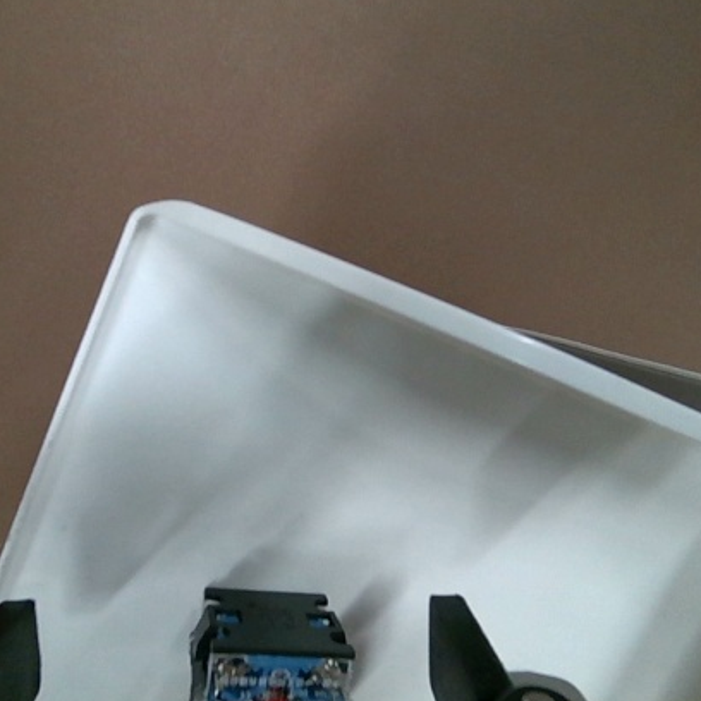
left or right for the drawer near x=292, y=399 Hmm, right.
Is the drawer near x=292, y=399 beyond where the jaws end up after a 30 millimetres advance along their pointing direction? no
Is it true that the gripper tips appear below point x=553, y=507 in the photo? Yes.
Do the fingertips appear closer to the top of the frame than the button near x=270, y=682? Yes.
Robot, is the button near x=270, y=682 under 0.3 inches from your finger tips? no
